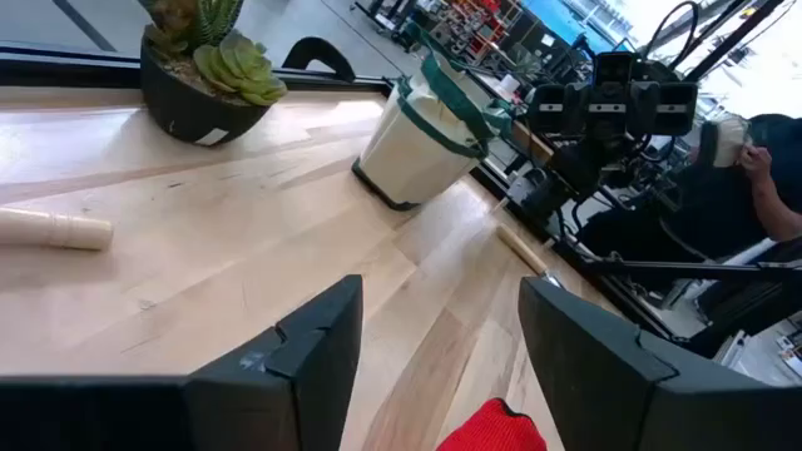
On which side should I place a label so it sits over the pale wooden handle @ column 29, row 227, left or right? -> left
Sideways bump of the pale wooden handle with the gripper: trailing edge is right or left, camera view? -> right
